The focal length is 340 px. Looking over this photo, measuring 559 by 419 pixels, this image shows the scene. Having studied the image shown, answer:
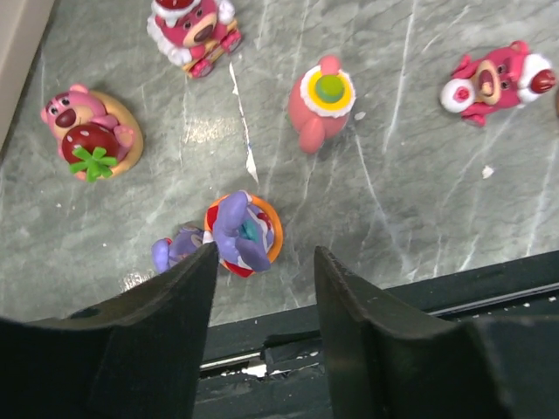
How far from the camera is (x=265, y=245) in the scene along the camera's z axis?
0.632 feet

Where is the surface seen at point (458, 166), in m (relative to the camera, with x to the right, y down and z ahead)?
(0.136, -0.034, 0.257)

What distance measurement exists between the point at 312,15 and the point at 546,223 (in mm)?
238

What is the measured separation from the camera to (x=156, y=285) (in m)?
0.10

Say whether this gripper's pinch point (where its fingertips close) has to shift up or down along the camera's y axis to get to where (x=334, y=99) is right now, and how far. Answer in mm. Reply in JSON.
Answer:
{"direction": "up", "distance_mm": 82}

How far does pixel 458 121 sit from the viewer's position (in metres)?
0.25

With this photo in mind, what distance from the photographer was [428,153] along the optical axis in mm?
255

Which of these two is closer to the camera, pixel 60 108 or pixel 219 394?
pixel 60 108

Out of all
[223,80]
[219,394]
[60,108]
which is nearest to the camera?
[60,108]

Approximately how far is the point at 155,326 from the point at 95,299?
22.3cm

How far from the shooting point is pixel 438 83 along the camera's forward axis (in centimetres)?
25.0

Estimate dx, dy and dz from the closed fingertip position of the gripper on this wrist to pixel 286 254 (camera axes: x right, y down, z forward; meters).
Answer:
(0.012, 0.015, 0.113)

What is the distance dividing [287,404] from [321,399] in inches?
1.10

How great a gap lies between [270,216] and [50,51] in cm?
19.9

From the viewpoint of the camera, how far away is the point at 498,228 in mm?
263

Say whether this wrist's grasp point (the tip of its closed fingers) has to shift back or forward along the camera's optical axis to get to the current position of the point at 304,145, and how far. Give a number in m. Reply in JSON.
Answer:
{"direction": "forward", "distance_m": 0.066}

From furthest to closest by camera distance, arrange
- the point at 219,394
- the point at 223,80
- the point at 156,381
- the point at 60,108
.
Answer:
the point at 219,394 > the point at 223,80 > the point at 60,108 > the point at 156,381

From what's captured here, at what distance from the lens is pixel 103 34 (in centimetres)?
24.2

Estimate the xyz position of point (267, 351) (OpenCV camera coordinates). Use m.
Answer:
(-0.008, 0.111, 0.272)

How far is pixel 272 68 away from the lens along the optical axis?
0.810 feet

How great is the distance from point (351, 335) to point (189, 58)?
205mm

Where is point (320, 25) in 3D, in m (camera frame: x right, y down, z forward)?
(0.030, -0.134, 0.244)

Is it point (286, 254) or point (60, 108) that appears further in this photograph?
point (286, 254)

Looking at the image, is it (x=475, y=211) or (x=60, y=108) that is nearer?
(x=60, y=108)

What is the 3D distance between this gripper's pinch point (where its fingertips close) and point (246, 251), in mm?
30

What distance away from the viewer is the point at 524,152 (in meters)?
0.26
